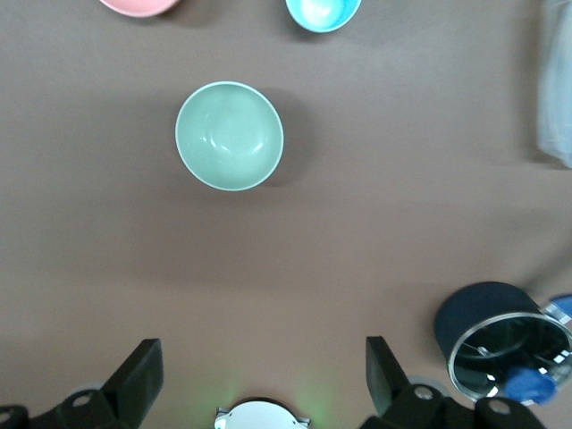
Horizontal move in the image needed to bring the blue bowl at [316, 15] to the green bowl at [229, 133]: left.
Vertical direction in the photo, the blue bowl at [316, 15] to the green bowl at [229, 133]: down.
